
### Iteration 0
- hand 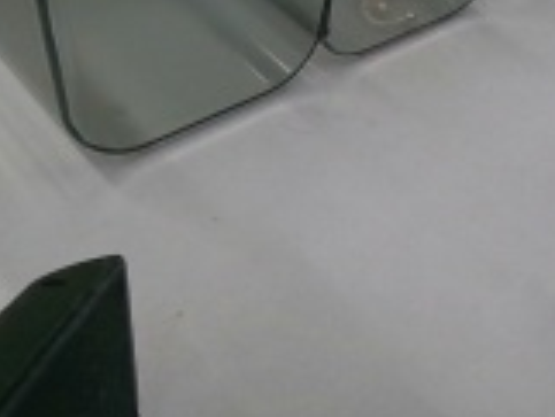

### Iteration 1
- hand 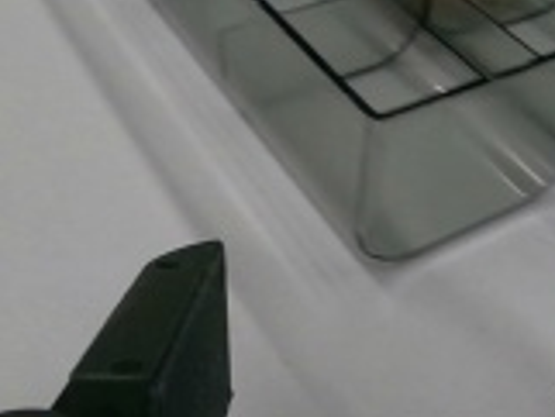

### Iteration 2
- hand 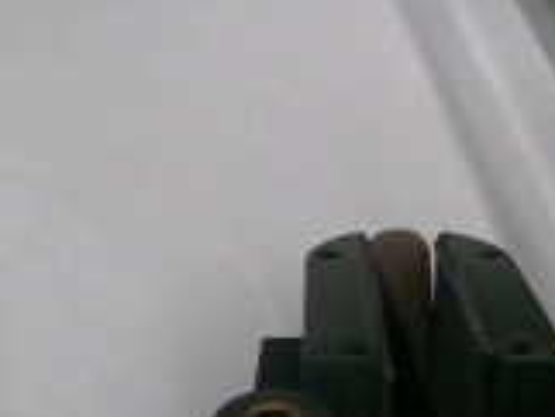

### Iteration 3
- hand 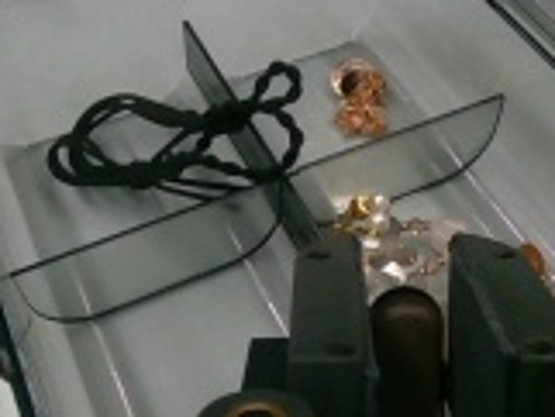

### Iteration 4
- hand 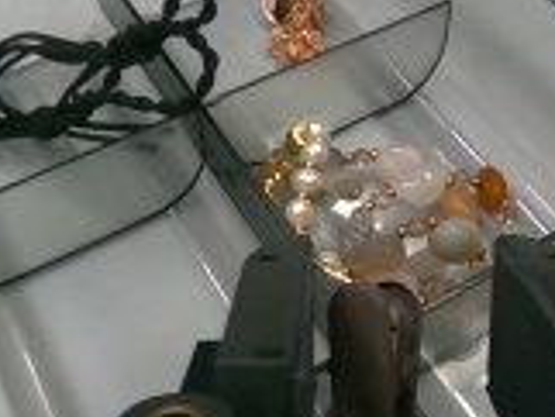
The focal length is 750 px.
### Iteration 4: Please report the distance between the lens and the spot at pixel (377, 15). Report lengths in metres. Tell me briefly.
Estimated at 0.193 m.

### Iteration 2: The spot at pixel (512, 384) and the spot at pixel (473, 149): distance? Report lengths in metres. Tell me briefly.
I'd say 0.088 m.

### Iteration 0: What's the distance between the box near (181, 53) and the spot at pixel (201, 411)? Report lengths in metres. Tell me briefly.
Roughly 0.066 m.

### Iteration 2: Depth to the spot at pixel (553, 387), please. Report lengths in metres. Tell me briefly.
It's roughly 0.068 m from the lens.

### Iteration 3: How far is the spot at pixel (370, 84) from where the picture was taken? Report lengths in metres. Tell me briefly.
0.207 m from the camera.

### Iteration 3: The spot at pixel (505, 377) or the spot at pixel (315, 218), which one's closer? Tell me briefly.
I'd say the spot at pixel (505, 377).

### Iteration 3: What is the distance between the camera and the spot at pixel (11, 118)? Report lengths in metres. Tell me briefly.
Somewhere near 0.198 m.

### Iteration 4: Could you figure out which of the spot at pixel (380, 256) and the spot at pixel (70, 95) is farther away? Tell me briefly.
It's the spot at pixel (70, 95).

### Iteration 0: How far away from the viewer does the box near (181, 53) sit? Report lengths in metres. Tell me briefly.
0.143 m.

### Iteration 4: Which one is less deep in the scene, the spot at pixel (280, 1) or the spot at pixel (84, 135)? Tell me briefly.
the spot at pixel (84, 135)

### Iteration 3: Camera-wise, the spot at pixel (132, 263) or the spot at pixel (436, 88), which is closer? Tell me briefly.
The spot at pixel (132, 263) is closest.

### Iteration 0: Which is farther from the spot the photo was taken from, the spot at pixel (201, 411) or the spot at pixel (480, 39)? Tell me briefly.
It would be the spot at pixel (480, 39).

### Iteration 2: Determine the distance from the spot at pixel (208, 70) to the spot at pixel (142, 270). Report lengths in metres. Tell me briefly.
~0.050 m

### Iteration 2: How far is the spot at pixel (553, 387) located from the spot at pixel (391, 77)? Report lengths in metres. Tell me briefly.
Somewhere around 0.104 m.

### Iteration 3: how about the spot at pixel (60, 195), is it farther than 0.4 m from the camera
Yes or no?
No

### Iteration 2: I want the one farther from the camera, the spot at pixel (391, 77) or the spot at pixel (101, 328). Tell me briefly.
The farther one is the spot at pixel (391, 77).

